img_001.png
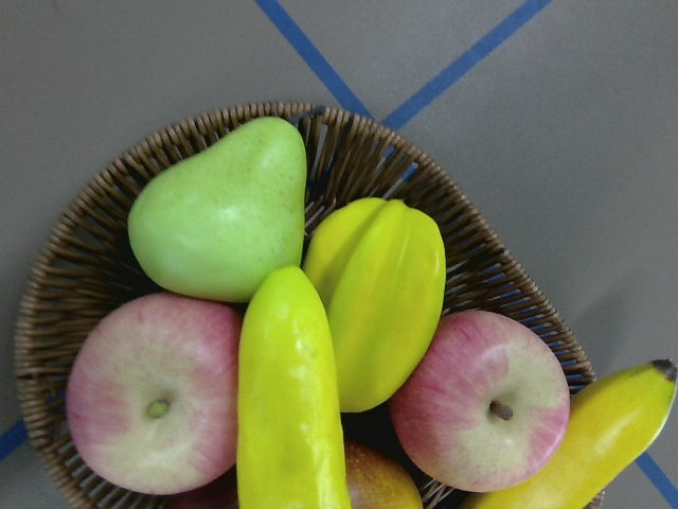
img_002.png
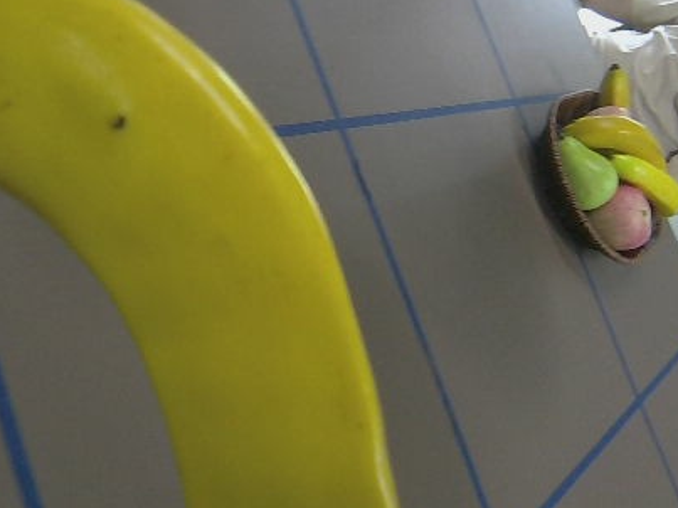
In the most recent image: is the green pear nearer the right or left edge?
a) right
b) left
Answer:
a
